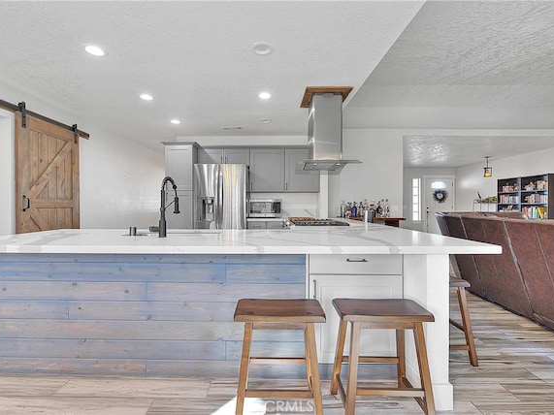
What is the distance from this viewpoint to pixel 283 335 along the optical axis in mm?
2038

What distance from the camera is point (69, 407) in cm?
172

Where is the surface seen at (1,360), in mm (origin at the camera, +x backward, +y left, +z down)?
(-2001, 1709, 947)

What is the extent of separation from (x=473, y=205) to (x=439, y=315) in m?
9.70

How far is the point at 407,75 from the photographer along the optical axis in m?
3.97

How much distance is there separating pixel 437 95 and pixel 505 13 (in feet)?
7.30

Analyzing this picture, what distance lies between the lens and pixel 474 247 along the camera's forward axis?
1.66 metres

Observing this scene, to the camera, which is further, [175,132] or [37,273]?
[175,132]

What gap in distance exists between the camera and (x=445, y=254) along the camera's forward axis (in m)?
1.80

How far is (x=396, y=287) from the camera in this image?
202 cm

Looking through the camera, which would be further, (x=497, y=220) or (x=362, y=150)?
(x=362, y=150)

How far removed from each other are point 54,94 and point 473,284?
5.25 meters

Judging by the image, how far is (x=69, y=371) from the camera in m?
2.00

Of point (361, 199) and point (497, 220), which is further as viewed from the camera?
point (361, 199)

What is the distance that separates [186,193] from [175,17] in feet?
10.8

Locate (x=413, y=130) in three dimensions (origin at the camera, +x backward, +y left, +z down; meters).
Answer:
(-5.80, -2.33, -1.32)

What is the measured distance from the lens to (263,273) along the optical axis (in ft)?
6.61

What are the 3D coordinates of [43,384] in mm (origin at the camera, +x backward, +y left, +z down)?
(-1926, 1389, 1051)

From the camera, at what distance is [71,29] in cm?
221

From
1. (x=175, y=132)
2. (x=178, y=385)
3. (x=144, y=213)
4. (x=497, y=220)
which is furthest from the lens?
(x=144, y=213)

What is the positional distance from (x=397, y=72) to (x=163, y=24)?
2.74 metres

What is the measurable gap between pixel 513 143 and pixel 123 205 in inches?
303

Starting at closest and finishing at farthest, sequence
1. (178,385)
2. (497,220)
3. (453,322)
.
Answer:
(178,385)
(453,322)
(497,220)
